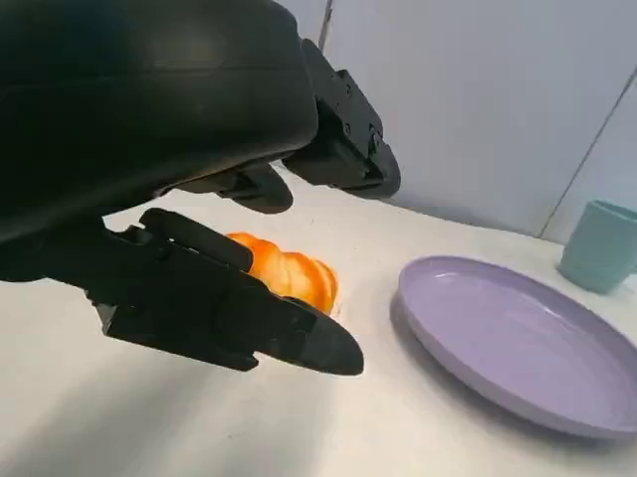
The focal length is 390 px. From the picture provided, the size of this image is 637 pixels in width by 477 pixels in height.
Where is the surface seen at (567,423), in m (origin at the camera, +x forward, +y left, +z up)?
(0.216, -0.136, -0.103)

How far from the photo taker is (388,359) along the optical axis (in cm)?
26.5

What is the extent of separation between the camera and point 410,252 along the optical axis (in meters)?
0.43

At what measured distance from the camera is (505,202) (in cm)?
57.4

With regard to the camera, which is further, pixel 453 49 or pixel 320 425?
pixel 453 49

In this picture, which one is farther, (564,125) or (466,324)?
(564,125)

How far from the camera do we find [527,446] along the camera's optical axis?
22.5cm

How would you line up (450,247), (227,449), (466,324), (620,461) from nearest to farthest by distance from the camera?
(227,449) < (620,461) < (466,324) < (450,247)

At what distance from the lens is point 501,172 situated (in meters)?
0.55

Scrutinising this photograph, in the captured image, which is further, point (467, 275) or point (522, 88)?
point (522, 88)

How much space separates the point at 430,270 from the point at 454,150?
245mm

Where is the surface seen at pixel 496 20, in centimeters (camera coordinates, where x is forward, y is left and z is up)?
(46.3, -20.6, 26.4)

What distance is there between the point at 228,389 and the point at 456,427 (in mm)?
132

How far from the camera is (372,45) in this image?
490 millimetres

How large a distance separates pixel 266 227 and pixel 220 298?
1.023 ft

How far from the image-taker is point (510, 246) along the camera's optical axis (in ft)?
1.76

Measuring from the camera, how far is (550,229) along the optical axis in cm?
58.7

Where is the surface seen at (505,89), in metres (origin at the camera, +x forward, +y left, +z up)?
(0.500, -0.233, 0.194)

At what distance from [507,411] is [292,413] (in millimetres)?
140

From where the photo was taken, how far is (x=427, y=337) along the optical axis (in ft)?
0.87

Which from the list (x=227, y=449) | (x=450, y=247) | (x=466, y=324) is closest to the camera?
(x=227, y=449)

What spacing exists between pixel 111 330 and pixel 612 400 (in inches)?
13.17

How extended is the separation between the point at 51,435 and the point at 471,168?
54.0 centimetres
